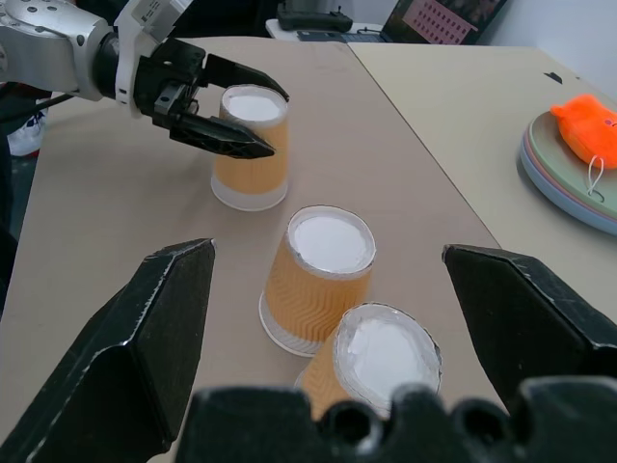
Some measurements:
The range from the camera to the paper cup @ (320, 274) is 8.5 inches.
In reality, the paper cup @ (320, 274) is 2.5 inches wide.
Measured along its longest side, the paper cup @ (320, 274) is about 3.9 inches.
